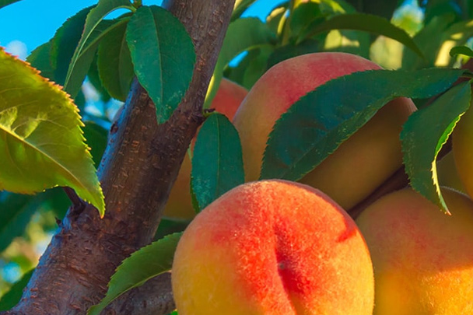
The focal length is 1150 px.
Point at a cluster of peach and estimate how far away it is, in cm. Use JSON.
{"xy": [401, 243], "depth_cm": 43.3}
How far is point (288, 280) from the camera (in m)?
0.384
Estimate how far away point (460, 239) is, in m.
0.436
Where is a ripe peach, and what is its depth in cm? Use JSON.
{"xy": [274, 285], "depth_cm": 38.0}
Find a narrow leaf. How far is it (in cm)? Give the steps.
Location: (341, 116)
Endpoints: (263, 159), (455, 70)
Size in pixels = √((455 − 263)² + (159 − 70)²) = 212 px
Real size ≈ 8.1 cm
Depth = focal length × real size ÷ size in pixels = 1150 × 8.1 ÷ 212 = 43.9 cm
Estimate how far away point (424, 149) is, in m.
0.416
